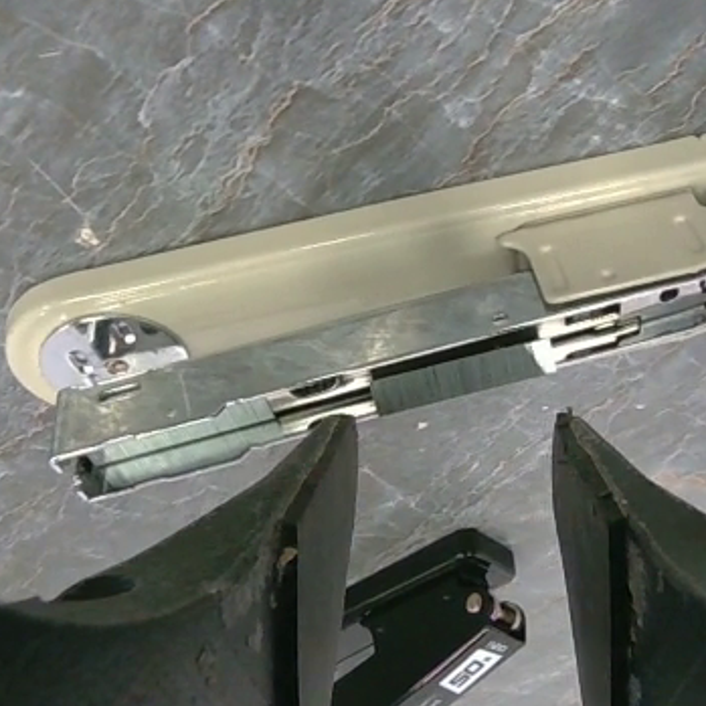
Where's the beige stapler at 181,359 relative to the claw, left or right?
Left, as far as I can tell.
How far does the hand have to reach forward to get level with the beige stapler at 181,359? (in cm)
Approx. 1.5 centimetres.
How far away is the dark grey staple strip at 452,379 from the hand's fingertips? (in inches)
The dark grey staple strip at 452,379 is 0.4 inches away.
